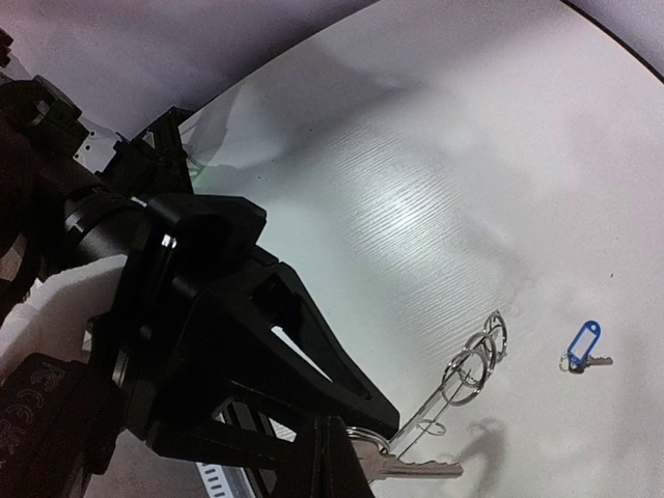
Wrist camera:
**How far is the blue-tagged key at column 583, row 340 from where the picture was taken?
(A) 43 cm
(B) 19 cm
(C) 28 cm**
C

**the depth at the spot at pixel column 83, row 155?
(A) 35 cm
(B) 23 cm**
A

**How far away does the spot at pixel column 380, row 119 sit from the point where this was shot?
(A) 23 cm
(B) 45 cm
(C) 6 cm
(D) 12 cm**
B

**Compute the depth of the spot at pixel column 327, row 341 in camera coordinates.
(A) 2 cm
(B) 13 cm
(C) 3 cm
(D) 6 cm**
B

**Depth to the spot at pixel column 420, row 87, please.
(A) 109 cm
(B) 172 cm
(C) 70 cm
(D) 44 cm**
D

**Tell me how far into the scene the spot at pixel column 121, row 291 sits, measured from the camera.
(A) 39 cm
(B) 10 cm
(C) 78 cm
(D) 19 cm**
B

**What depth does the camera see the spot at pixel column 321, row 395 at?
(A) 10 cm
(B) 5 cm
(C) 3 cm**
A

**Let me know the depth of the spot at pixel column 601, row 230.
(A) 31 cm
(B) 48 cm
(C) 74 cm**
A

